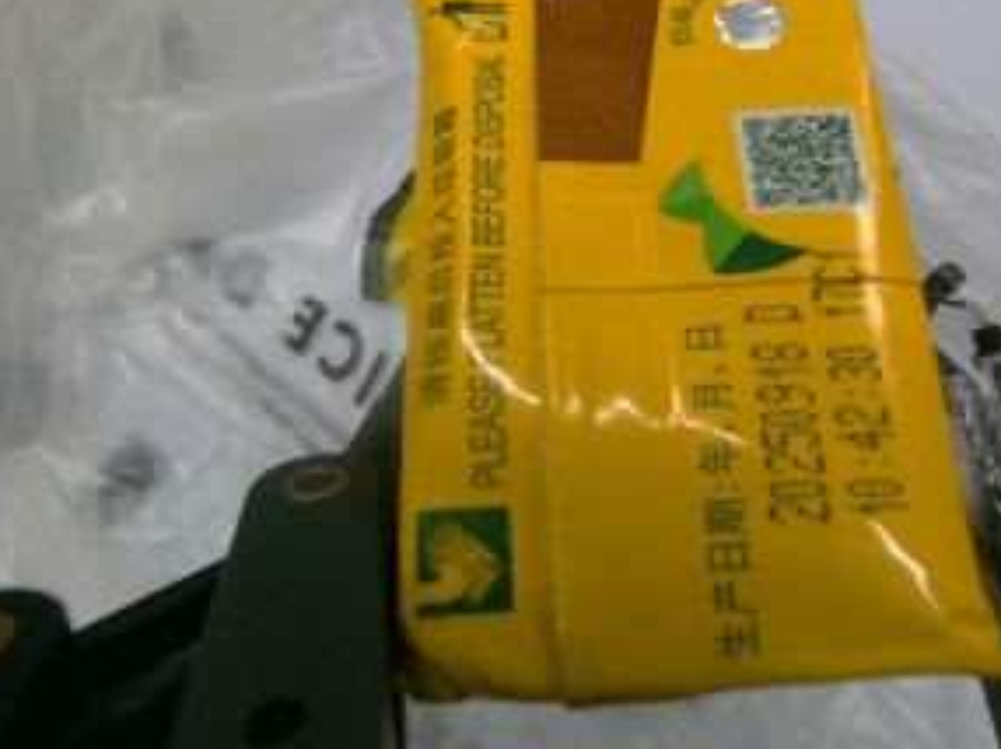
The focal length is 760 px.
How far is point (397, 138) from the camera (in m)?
0.213
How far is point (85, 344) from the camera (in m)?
0.194
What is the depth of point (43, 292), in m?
0.189
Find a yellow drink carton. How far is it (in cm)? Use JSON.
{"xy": [680, 344], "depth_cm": 6.9}
